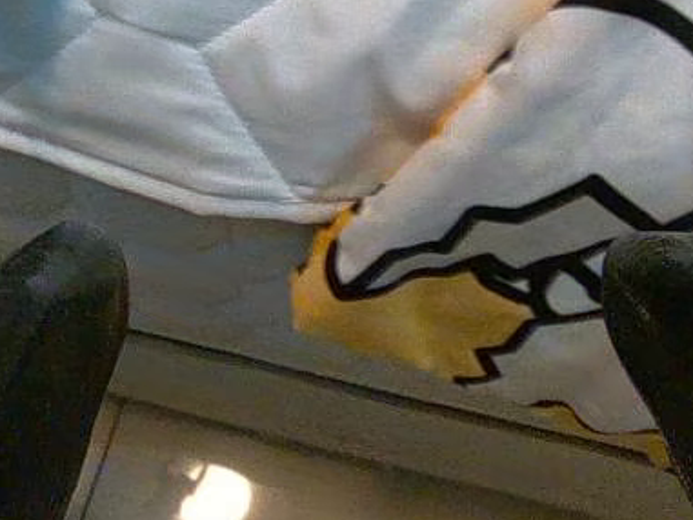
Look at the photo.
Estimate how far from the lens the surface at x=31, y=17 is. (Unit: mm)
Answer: The distance between the lens and the surface at x=31, y=17 is 225mm.
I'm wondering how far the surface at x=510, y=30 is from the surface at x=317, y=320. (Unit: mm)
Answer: The distance of the surface at x=317, y=320 from the surface at x=510, y=30 is about 120mm.
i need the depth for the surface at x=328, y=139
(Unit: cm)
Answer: In this image, the depth of the surface at x=328, y=139 is roughly 23.3cm.
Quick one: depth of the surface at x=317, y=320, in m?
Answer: From the viewpoint of this photo, the surface at x=317, y=320 is 0.268m away.
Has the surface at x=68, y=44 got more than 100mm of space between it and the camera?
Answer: Yes.
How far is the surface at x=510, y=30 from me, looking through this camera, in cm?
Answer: In camera coordinates, the surface at x=510, y=30 has a depth of 20.8cm.
